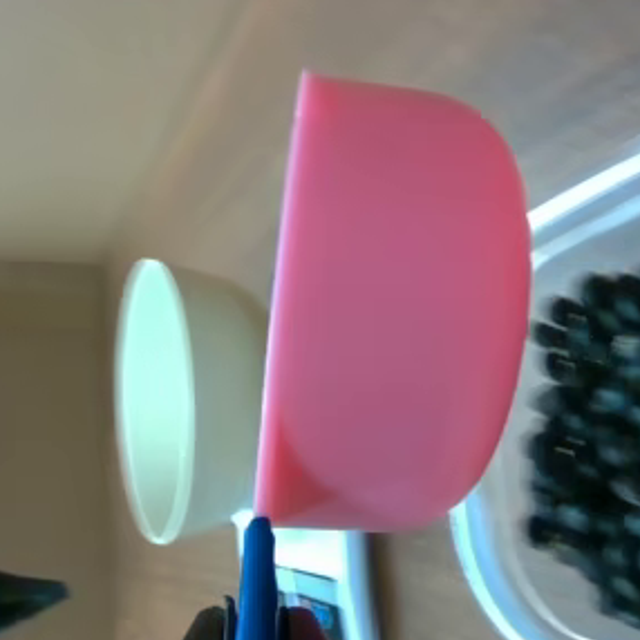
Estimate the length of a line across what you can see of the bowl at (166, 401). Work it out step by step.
Physical size ≈ 14.3 cm
Edges: (175, 539), (196, 271)
Apparent size = √((196 - 175)² + (539 - 271)²) = 269 px
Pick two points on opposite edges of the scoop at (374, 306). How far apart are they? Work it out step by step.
Physical size ≈ 3.7 cm
Edges: (274, 297), (526, 322)
Apparent size = √((526 - 274)² + (322 - 297)²) = 253 px
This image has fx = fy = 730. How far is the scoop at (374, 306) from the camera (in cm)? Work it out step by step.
Distance = focal length × physical size / apparent size = 730 × 3.7 / 253 = 10.7 cm
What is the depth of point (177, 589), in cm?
78.7
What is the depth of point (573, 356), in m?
0.197
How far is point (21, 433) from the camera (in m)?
1.134
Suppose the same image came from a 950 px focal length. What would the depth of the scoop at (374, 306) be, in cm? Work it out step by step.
Distance = focal length × physical size / apparent size = 950 × 3.7 / 253 = 13.9 cm
